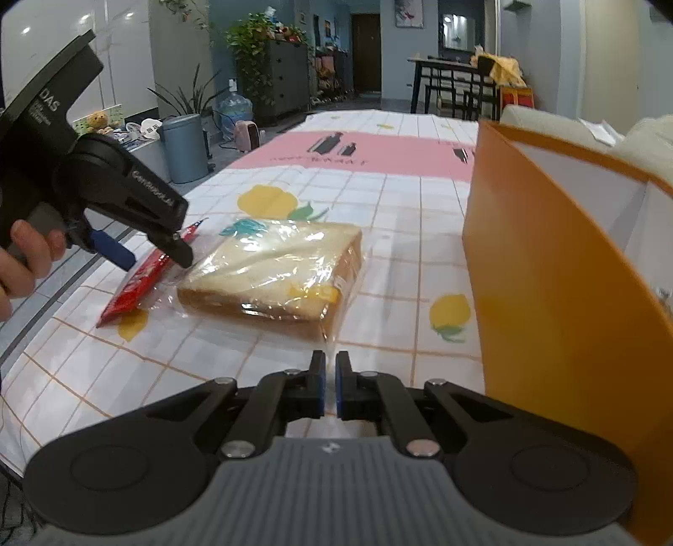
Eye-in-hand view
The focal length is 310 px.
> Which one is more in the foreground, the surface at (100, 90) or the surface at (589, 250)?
the surface at (589, 250)
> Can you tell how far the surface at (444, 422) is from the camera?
0.070 metres
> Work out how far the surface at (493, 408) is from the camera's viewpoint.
0.070 metres
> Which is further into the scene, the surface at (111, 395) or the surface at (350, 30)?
the surface at (350, 30)
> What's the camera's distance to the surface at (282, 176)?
0.411 metres
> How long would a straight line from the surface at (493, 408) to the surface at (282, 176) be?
0.401 metres
